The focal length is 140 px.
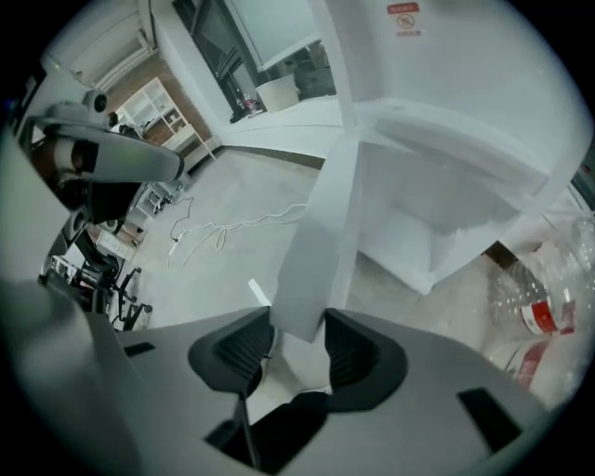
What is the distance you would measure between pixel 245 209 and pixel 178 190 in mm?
1781

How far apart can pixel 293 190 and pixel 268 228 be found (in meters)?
0.281

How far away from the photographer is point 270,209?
77.1 cm

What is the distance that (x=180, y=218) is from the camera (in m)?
1.204

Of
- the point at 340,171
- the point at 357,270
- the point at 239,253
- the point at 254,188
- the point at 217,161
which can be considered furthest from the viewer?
the point at 217,161

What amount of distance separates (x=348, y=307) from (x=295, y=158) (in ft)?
3.200

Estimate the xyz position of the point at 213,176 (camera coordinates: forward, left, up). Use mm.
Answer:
(1502, 1088, 793)

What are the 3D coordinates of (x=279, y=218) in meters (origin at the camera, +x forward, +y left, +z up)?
(0.709, 0.109, 0.111)

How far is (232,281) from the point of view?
599mm

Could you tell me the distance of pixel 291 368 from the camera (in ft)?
1.125

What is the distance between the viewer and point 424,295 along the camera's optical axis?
343 mm

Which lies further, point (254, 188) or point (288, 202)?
point (254, 188)

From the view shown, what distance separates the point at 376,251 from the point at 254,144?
4.948 ft

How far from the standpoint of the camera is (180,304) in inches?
24.60

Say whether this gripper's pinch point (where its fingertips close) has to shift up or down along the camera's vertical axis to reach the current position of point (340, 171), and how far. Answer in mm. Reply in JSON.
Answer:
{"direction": "up", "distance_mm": 132}

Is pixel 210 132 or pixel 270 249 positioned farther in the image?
pixel 210 132

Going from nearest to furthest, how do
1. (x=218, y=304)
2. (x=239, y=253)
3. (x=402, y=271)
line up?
(x=402, y=271)
(x=218, y=304)
(x=239, y=253)

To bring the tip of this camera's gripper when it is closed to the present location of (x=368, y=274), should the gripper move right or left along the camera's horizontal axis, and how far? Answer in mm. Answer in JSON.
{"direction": "right", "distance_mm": 236}

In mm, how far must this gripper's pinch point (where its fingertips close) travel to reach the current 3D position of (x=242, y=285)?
547

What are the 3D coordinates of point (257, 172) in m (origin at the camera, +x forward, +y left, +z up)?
(1.093, 0.360, 0.568)

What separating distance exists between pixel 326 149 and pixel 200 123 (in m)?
2.894

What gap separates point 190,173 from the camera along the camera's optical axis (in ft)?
6.939

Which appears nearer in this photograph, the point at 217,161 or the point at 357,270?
the point at 357,270

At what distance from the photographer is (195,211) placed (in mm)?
1141

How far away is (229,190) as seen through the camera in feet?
3.606

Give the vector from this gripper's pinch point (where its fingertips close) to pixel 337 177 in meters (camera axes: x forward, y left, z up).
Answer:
(0.042, -0.049, 0.124)

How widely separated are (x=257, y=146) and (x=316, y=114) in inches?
37.50
